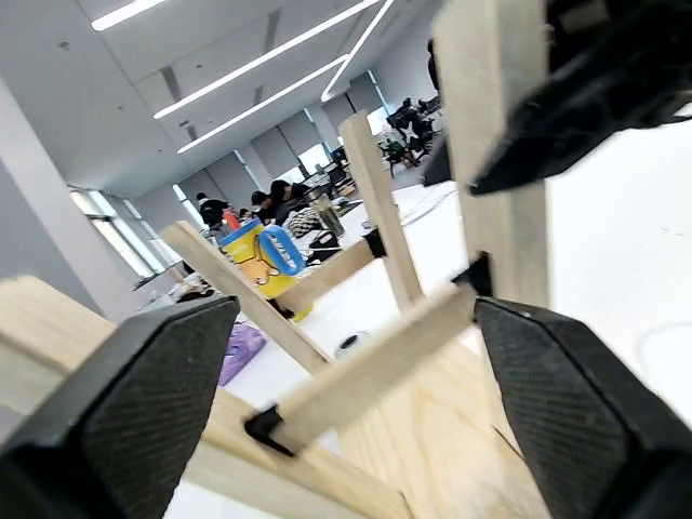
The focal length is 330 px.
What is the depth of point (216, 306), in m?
0.087
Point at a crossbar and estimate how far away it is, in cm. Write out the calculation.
Position in the image: (367, 367)
Endpoints: (359, 344), (390, 389)
Size in the image = √((390 − 359)² + (389 − 344)²) = 55 px
True size ≈ 2.8 cm
Distance from the camera = focal length × true size / size in the image = 330 × 2.8 / 55 = 16.8 cm
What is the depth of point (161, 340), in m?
0.063
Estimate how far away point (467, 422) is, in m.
0.248
